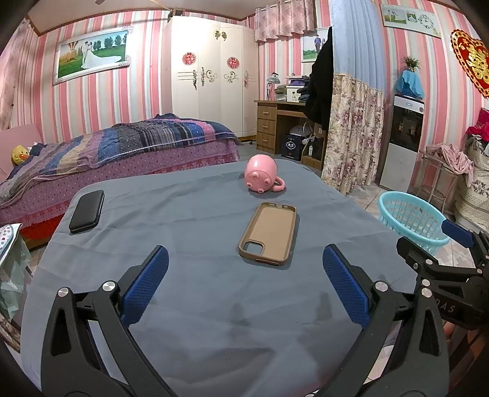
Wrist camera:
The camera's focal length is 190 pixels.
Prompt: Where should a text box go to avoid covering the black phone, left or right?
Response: right

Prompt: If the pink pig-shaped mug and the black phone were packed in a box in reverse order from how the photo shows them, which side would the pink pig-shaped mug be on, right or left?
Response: left

